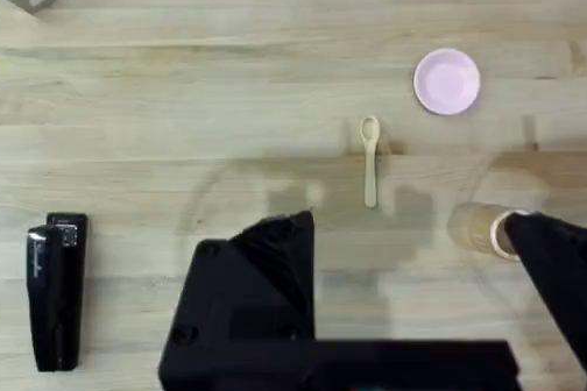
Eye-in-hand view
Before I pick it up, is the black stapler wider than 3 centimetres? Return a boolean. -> True
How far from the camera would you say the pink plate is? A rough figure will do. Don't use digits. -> Fifty-one centimetres.
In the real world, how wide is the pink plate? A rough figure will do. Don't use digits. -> Eight centimetres.
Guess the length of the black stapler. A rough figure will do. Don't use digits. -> Seventeen centimetres.
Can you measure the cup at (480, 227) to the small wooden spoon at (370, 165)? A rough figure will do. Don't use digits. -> Fourteen centimetres.
